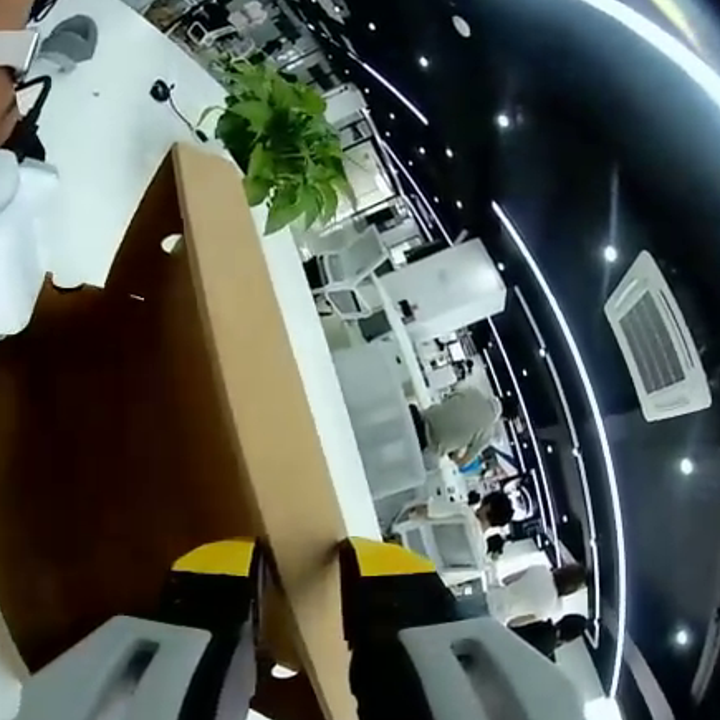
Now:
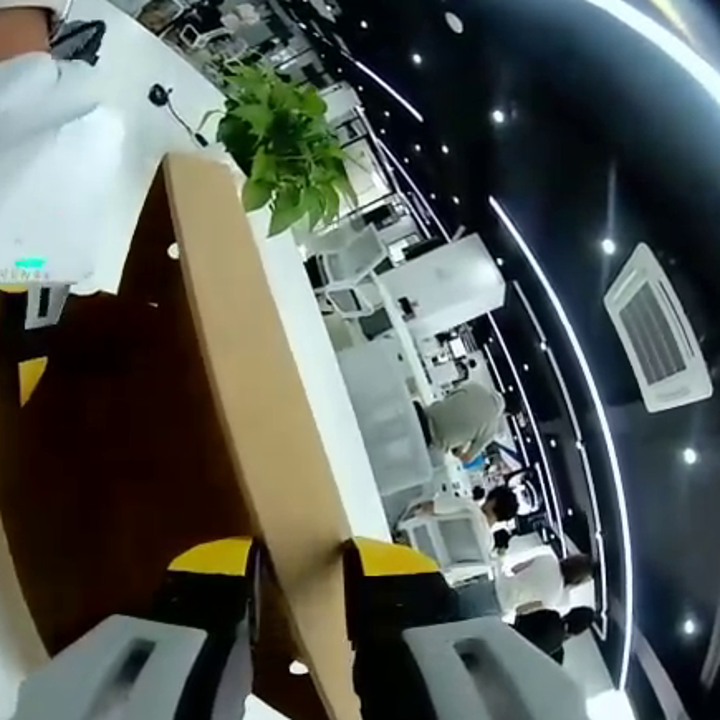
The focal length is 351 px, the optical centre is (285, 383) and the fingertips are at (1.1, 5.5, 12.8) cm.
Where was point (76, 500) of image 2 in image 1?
[58, 494]
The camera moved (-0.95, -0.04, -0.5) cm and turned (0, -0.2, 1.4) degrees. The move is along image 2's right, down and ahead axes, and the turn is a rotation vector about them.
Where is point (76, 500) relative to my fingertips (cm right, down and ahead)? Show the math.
Match in image 1: (58, 494)
Lens distortion: too large to triangulate
Depth by eye ≈ 24.3 cm
Right of the camera ≈ -17.4 cm
Down from the camera ≈ 9.8 cm
From the fingertips = (right, down, depth) - fingertips = (-17.4, 9.8, 24.3) - (1.1, 5.5, 12.8) = (-18.5, 4.3, 11.5) cm
If I closed now, would that point be between the fingertips? no
